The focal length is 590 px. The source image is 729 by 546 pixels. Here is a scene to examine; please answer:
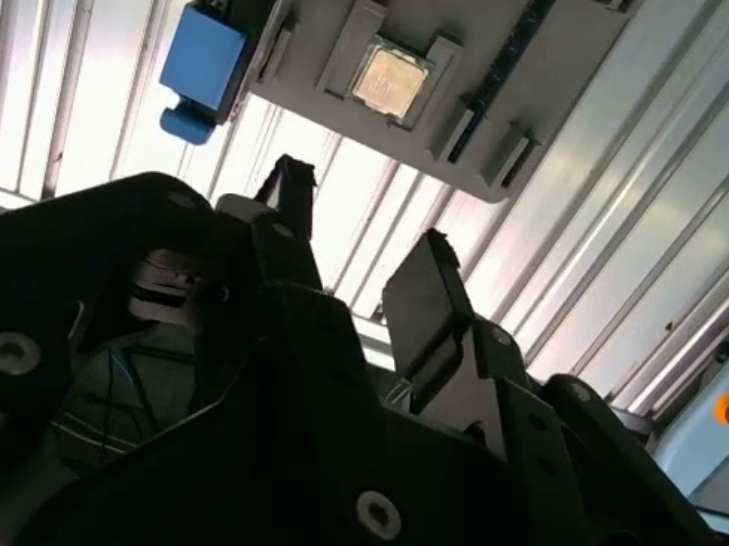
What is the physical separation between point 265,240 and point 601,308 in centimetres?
37.7

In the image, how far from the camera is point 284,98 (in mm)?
339

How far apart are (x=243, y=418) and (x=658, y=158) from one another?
0.369 m

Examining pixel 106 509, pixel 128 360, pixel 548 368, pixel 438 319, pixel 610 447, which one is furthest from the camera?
pixel 128 360

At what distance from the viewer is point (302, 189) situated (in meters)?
0.134

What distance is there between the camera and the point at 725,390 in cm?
42.5

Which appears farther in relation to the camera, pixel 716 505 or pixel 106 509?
pixel 716 505

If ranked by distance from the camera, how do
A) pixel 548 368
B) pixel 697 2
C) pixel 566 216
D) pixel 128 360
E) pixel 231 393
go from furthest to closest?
pixel 128 360, pixel 548 368, pixel 566 216, pixel 697 2, pixel 231 393

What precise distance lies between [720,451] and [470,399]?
0.436m

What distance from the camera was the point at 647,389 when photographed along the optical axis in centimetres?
47.3

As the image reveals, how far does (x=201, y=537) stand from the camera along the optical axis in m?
0.061

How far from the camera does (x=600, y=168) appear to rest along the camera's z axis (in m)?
0.378

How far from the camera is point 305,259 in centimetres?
10.8

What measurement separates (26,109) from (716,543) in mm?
388

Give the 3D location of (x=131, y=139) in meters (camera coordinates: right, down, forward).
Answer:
(-0.145, -0.083, 0.356)

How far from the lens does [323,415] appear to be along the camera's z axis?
7.3 cm

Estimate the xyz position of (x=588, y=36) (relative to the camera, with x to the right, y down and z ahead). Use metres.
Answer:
(0.123, -0.130, 0.330)

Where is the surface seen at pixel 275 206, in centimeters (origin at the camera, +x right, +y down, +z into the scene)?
(-2.0, -1.5, 13.0)

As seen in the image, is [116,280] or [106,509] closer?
[106,509]

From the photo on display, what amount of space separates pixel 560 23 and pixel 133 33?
0.238 m

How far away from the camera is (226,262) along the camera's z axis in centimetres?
10.4

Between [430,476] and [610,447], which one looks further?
[610,447]

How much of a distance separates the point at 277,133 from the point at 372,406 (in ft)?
0.994
